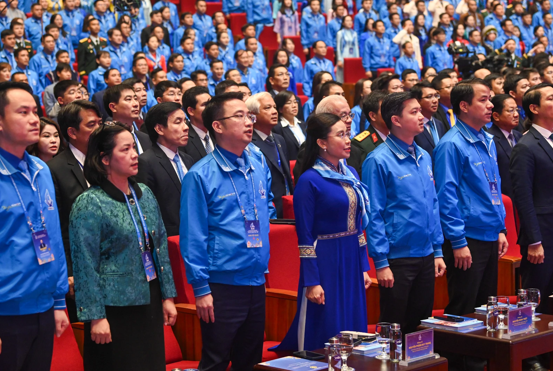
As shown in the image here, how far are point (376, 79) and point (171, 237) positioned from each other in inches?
126

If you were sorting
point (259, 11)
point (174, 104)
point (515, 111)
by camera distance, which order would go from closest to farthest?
1. point (174, 104)
2. point (515, 111)
3. point (259, 11)

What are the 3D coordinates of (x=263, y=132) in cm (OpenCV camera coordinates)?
(-9, -35, 504)

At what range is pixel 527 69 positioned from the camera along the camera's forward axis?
748 cm

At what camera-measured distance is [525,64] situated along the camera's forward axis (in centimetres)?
1029

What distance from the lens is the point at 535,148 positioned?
3938mm

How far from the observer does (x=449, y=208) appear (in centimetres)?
365

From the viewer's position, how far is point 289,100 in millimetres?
5890

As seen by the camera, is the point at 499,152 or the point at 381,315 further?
the point at 499,152

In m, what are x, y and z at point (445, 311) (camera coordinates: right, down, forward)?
(0.83, 0.61, 3.74)

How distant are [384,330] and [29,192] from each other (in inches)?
53.3

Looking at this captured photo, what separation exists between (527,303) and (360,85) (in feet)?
13.8

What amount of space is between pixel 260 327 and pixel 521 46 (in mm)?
11807

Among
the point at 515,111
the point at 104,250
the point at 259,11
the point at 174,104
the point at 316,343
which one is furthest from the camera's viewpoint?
the point at 259,11

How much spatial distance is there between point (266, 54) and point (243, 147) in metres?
9.38

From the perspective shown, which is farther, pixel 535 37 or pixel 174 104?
pixel 535 37

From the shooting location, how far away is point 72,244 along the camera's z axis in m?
2.59

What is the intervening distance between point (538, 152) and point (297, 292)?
5.09 feet

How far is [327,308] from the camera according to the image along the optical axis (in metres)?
3.11

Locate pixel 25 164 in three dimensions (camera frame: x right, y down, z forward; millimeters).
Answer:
(-808, -67, 2460)

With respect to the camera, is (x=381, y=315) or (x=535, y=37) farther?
(x=535, y=37)

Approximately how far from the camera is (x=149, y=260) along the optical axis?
2.67 metres

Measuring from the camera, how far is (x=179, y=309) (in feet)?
10.9
